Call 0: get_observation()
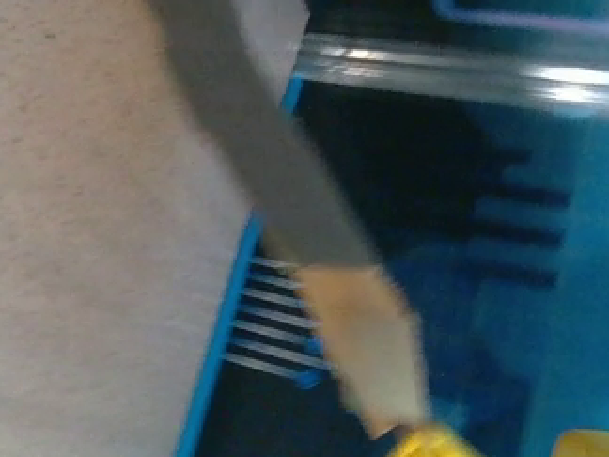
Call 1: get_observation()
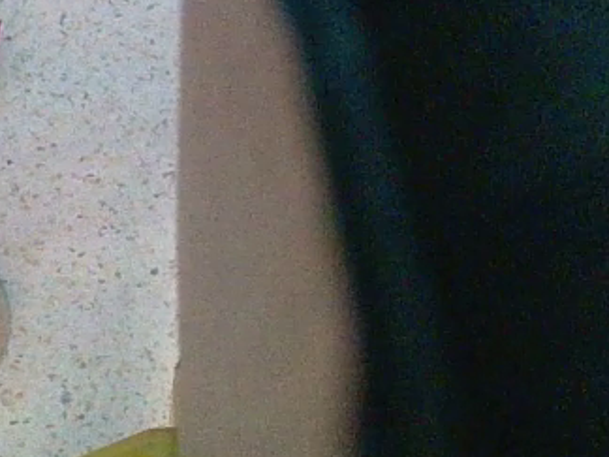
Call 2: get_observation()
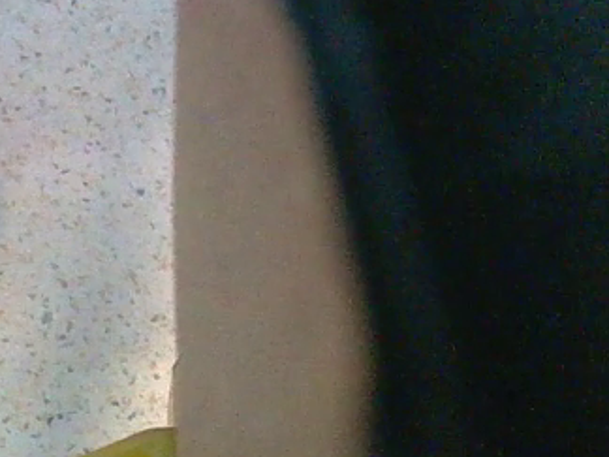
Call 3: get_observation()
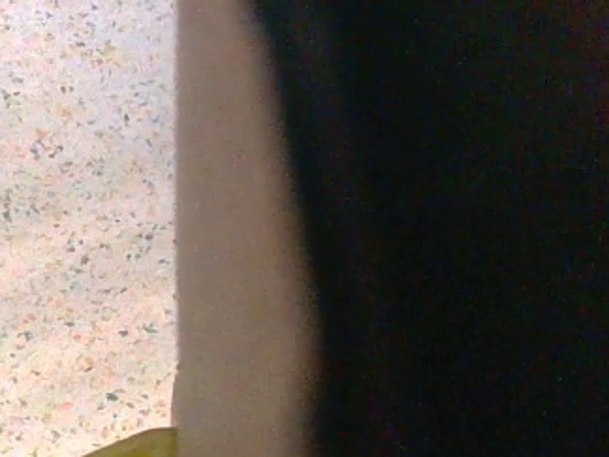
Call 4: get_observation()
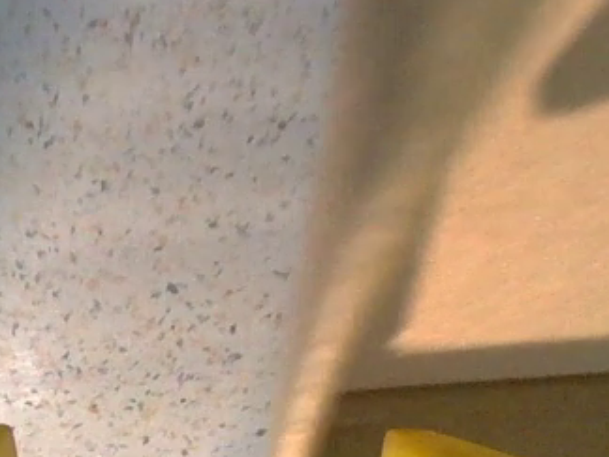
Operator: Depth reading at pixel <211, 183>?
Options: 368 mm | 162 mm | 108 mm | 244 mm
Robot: 244 mm
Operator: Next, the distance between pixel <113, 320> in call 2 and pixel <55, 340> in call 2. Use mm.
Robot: 24 mm
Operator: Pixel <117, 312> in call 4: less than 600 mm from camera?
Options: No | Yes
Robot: Yes
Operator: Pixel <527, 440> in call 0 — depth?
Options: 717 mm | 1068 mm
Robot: 717 mm
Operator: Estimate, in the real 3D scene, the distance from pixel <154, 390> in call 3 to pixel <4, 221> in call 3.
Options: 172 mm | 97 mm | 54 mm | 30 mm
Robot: 97 mm
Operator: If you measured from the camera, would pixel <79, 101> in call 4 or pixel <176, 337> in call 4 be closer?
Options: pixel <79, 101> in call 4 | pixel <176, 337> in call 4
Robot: pixel <79, 101> in call 4
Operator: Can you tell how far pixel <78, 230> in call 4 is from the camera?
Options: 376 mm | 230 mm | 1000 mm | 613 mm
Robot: 230 mm
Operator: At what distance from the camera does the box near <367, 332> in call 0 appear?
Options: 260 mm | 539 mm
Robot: 260 mm
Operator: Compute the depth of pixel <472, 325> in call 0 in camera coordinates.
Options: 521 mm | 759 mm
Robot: 759 mm
